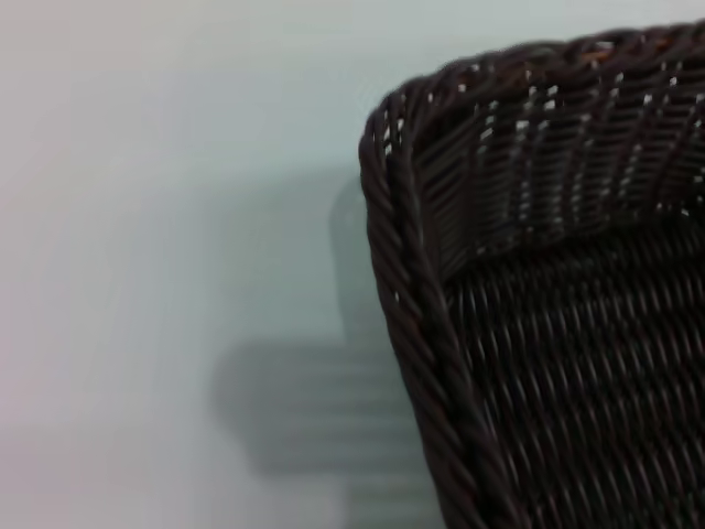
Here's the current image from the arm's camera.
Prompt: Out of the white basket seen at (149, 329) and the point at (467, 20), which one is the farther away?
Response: No white basket in view.

Prompt: What is the direct line distance between the point at (472, 304) and the point at (498, 366)? Answer in millimetres. A rough figure will do. Write numbers in words.
Response: Thirty-two millimetres.

Prompt: how far is the point at (576, 227) from the point at (701, 297) in real life
Answer in millimetres. A rough figure will do. Write numbers in words.
Response: Sixty-eight millimetres.

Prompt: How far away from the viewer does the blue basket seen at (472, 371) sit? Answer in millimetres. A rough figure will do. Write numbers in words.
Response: No blue basket in this image.

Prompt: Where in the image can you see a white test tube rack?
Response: Not in frame.

